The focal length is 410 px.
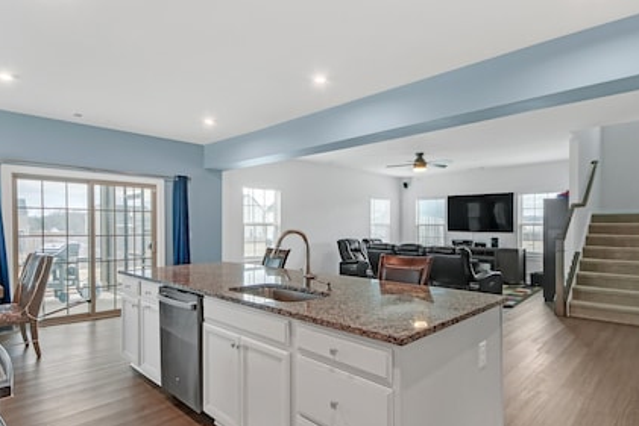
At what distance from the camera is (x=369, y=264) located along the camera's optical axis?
834 centimetres

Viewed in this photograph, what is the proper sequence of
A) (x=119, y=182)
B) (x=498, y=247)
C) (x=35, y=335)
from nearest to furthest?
(x=35, y=335) < (x=119, y=182) < (x=498, y=247)

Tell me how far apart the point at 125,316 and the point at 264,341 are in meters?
2.09

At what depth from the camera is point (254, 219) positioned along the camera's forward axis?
777cm

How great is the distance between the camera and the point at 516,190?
29.1ft

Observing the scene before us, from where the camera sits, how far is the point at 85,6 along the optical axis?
8.48 feet

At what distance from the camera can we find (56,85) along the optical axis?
398 cm

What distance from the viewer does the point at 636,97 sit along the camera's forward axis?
4.13 m

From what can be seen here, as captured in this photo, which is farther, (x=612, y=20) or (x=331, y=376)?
(x=612, y=20)

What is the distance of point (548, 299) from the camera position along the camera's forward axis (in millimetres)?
6143

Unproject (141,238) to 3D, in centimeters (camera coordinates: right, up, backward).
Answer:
(-259, -39, -608)

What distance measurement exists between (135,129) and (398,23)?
13.8 feet

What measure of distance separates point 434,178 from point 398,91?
275 inches

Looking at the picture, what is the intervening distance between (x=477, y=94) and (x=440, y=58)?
42cm

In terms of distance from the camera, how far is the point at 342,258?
8965mm

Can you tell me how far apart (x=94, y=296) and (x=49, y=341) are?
1.16 m

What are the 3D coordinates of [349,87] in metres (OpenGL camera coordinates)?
(0.30, 1.18, -3.86)

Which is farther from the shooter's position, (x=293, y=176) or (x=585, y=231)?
(x=293, y=176)

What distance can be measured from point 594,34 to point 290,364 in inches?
111

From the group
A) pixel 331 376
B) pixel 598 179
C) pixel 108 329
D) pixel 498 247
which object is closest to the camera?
pixel 331 376

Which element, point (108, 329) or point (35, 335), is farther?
point (108, 329)

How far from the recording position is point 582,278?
19.0ft

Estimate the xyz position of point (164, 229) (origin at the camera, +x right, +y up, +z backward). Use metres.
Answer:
(-2.31, -0.26, -6.21)
